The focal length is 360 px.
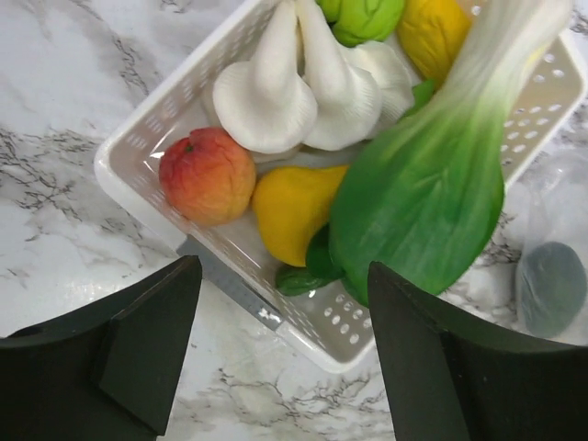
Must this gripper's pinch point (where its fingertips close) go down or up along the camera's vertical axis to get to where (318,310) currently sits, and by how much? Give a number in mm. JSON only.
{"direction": "down", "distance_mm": 55}

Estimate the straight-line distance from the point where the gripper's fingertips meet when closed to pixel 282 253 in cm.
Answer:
9.6

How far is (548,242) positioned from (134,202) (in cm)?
41.5

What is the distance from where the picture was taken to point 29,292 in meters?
0.257

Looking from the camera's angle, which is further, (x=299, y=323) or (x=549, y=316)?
(x=549, y=316)

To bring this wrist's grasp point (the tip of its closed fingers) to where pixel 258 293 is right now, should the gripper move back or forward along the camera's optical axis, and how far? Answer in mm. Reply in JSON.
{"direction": "forward", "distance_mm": 74}

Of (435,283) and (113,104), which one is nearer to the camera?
(435,283)

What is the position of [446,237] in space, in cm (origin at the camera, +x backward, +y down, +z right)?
(-20.6, 0.7, 8.6)

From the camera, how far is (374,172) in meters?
0.205

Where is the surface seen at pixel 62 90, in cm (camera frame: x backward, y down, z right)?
(-24.4, -9.2, -16.1)

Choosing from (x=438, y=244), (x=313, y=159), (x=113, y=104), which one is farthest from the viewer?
(x=313, y=159)

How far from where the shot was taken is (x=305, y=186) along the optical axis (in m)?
0.239

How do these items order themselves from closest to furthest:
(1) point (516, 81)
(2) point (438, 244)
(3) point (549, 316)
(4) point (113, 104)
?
1. (2) point (438, 244)
2. (1) point (516, 81)
3. (4) point (113, 104)
4. (3) point (549, 316)

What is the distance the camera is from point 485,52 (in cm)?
22.3

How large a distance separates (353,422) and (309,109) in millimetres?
304

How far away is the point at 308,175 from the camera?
0.247 m

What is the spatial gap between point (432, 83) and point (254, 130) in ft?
0.471

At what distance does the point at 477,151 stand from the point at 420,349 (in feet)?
0.582

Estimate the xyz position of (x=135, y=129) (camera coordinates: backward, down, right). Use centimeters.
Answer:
(-19.0, -5.1, -8.6)

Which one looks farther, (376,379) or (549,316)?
(549,316)

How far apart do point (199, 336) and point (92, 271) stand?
3.86 inches

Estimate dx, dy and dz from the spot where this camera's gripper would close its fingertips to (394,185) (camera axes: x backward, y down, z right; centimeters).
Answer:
(-5.0, -4.1, 6.1)

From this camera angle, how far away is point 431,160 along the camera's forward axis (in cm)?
20.4

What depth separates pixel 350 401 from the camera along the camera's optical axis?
352 mm

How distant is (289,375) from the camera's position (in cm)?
32.8

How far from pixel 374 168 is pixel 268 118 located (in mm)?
72

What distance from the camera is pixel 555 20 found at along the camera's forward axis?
0.220m
